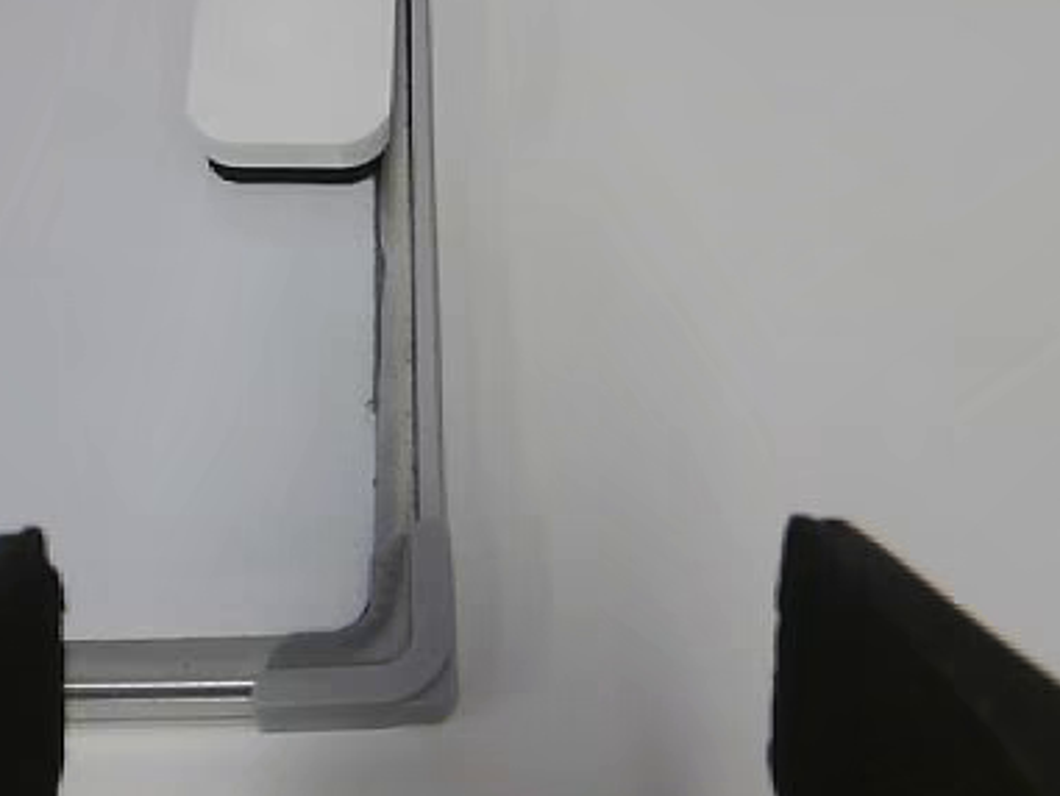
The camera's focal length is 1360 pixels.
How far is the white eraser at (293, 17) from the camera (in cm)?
43.9
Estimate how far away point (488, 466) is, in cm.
36.5
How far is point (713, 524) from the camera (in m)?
0.357
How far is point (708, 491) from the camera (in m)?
0.362
